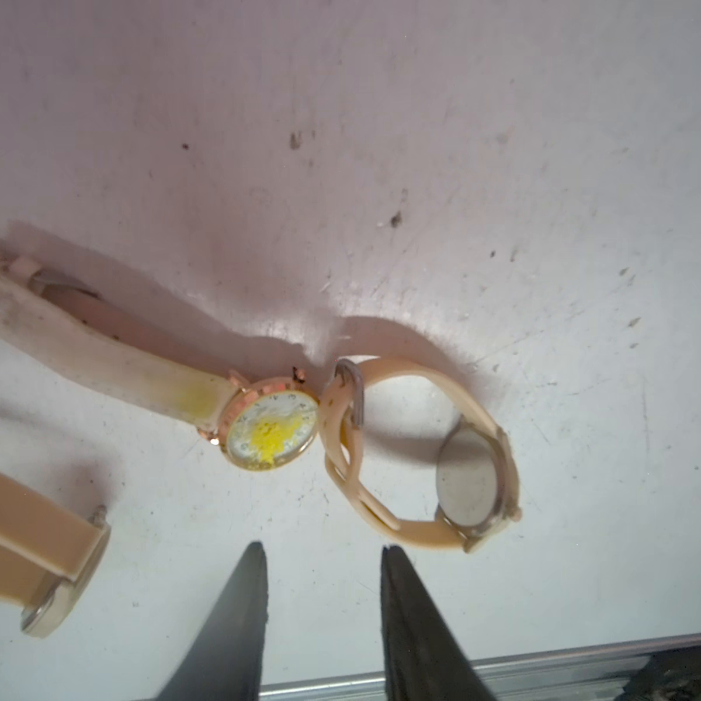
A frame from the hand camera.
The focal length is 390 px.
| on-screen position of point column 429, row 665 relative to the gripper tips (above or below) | below |
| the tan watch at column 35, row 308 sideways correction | left: 6.3 centimeters |
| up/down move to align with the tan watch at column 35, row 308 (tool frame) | up: 5.6 centimeters |
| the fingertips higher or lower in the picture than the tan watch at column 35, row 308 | lower |
